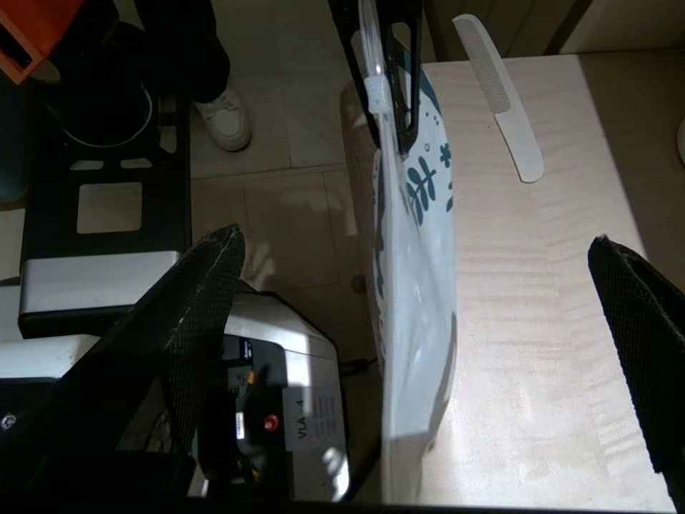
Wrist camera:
Q1. Which one is more distant from the lens: the spot at (402, 138) or the spot at (651, 86)?
A1. The spot at (651, 86), by depth.

Q2. Give me the range from the camera to the spot at (271, 110). Use inches.
A2. Estimated at 50.3 inches.

Q3. Tell me if the spot at (473, 453) is farther away than the spot at (265, 203).
A3. No.

Q4. Pick the nearer of the spot at (322, 69) and the spot at (76, 205).
A4. The nearer one is the spot at (76, 205).

Q5. How far apart, point to point, are the spot at (473, 453) and the spot at (651, 86)? Use inches.
A5. Just about 14.1 inches.

